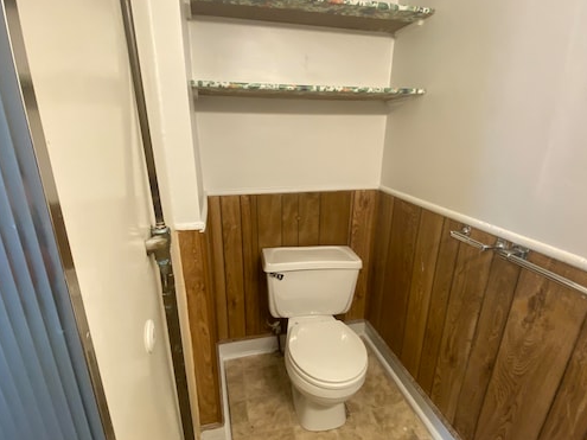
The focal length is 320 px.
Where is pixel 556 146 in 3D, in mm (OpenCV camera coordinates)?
(758, -211, 904)

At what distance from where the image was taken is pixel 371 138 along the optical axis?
5.87ft

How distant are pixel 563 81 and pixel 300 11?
1.04 metres

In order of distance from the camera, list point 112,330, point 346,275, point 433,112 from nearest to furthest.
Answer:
point 112,330 < point 433,112 < point 346,275

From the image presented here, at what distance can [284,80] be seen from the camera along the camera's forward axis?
1.59 meters

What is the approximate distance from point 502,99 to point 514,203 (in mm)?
353

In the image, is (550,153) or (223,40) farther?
(223,40)

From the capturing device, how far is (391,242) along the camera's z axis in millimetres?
1739

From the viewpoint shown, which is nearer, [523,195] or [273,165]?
[523,195]

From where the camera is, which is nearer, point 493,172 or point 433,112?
point 493,172

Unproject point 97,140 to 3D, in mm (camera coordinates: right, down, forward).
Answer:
(-290, -117, 478)

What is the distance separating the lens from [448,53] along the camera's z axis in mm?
1291

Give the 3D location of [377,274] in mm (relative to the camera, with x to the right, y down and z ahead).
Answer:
(511, 332, 1911)

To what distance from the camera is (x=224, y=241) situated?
5.69 ft

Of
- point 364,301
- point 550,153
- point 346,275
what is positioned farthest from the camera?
point 364,301

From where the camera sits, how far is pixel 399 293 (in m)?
1.70

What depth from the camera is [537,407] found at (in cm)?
98

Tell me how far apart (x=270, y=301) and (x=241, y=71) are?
3.79 ft

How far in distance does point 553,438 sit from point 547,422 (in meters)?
0.04

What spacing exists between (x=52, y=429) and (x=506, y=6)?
1.49 meters

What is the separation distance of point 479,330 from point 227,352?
4.63ft

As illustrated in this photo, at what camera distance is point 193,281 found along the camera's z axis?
1161 millimetres

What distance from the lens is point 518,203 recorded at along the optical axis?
1016 millimetres
